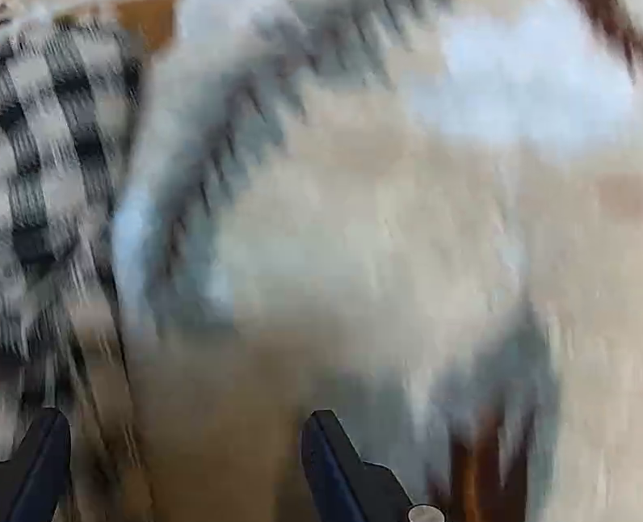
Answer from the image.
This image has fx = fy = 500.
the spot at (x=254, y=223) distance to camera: 17 centimetres
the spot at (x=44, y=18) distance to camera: 29 centimetres
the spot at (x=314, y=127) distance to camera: 19 centimetres
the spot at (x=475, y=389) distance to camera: 14 centimetres
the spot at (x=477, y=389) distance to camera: 14 centimetres
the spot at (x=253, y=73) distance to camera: 21 centimetres
